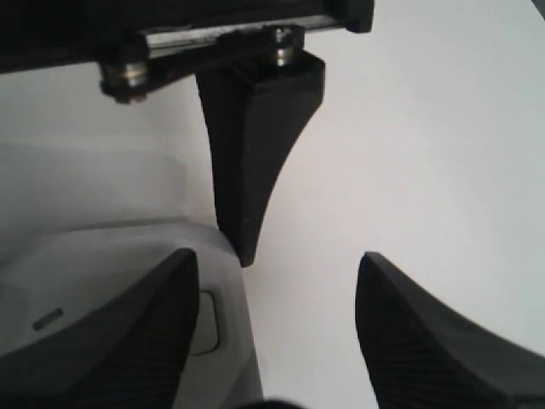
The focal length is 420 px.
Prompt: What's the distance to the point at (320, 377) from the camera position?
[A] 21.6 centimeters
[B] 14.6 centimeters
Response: [B]

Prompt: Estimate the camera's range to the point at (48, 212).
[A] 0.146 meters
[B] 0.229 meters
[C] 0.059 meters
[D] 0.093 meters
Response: [A]

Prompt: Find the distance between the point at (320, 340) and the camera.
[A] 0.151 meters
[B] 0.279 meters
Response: [A]

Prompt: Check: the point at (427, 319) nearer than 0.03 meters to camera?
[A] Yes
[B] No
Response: [B]

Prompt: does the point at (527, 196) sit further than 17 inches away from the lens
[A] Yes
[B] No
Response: [B]

